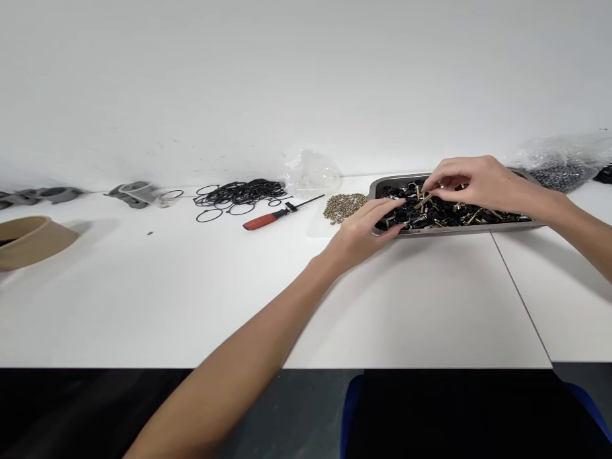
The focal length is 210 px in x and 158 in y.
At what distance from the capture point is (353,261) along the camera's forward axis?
0.895 ft

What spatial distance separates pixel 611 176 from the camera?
22.6cm

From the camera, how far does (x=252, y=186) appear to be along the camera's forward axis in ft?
2.132

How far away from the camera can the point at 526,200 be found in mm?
146

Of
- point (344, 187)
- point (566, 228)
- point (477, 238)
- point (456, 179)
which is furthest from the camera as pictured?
point (344, 187)

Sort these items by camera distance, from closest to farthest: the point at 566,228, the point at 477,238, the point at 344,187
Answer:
1. the point at 566,228
2. the point at 477,238
3. the point at 344,187

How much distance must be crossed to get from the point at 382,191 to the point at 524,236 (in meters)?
0.288

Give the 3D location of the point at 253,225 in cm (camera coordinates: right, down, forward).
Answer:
(-9.1, -1.0, 49.3)

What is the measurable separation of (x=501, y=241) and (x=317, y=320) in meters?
0.308

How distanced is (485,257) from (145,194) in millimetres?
851

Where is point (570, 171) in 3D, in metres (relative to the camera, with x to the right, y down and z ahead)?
(0.452, -0.142, 0.235)

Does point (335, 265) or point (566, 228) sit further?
point (335, 265)

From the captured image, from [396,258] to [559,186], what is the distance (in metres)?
0.371

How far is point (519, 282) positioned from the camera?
0.657 feet

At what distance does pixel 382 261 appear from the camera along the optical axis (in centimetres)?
31.3

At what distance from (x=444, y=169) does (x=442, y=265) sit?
0.578ft

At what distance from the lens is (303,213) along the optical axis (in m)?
0.486

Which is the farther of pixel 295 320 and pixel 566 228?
pixel 295 320

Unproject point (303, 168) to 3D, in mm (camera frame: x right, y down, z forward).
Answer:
(-3, -183, 528)

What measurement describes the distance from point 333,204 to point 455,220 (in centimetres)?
26.4

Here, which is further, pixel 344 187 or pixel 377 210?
pixel 344 187

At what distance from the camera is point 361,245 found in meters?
0.259

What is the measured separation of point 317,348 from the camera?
0.858 ft
